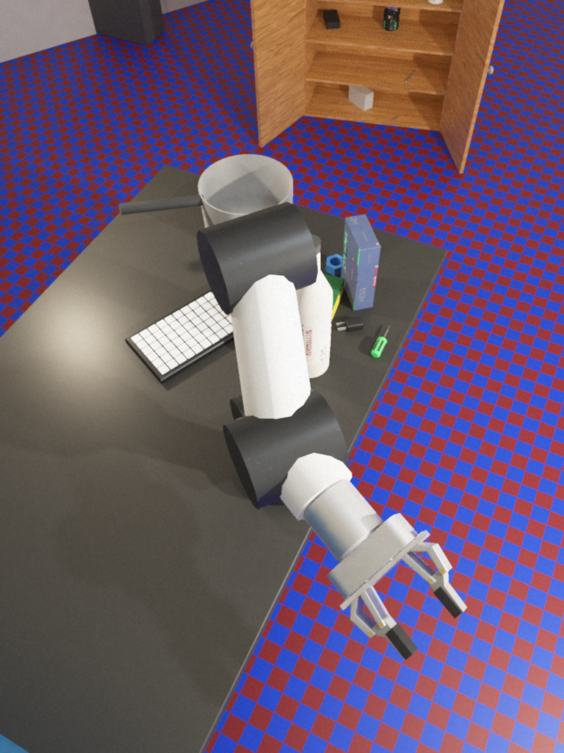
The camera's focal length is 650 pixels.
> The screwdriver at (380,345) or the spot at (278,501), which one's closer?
the spot at (278,501)
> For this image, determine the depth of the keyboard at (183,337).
approximately 4.1 ft
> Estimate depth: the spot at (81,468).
approximately 3.6 ft
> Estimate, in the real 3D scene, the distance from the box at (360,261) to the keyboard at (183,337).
approximately 1.2 ft
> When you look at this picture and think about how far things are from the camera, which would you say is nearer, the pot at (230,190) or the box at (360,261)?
the box
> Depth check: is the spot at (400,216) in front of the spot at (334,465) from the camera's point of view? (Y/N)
N
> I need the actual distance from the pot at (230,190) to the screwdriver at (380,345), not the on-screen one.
approximately 1.8 ft
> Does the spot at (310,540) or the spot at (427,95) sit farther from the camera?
the spot at (427,95)
